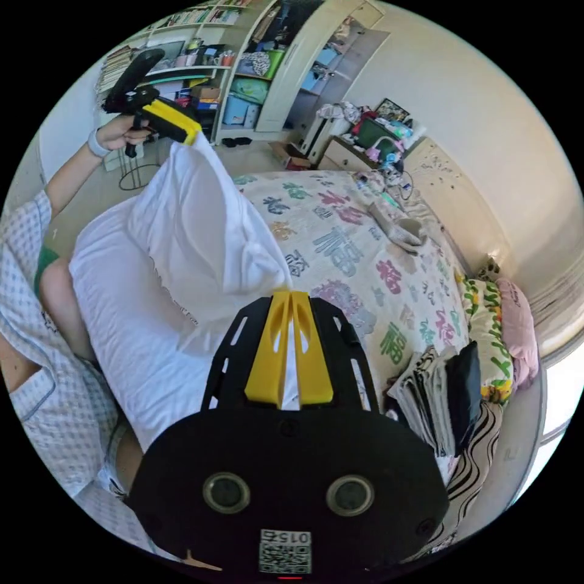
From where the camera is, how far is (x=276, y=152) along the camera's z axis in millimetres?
1336

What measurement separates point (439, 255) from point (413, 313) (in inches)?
30.98

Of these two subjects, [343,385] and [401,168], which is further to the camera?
[401,168]

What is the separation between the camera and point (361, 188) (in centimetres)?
76.3

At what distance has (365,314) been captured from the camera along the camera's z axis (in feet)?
1.327

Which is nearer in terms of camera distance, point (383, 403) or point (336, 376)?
point (336, 376)

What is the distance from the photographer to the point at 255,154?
4.625 ft

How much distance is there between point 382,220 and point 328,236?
335 mm

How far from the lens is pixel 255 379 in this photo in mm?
64

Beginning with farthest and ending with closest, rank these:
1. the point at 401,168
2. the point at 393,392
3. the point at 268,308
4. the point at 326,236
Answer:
the point at 401,168, the point at 326,236, the point at 393,392, the point at 268,308

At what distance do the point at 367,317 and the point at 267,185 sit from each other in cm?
50.2

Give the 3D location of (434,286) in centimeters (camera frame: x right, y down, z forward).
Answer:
(68.9, -4.5, 65.0)

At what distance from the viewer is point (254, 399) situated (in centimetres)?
5.8

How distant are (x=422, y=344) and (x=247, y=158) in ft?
6.388

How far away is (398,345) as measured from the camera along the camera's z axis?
0.403 m

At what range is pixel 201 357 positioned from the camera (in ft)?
0.812

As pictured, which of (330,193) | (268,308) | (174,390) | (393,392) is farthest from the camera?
(330,193)

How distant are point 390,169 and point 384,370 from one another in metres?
1.603

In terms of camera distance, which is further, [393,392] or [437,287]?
[437,287]

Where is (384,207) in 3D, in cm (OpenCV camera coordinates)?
(51.6, -48.4, 78.3)

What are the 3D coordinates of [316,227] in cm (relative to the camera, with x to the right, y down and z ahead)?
(7.2, -19.3, 46.3)

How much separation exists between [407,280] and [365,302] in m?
0.282

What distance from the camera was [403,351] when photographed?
1.323 feet
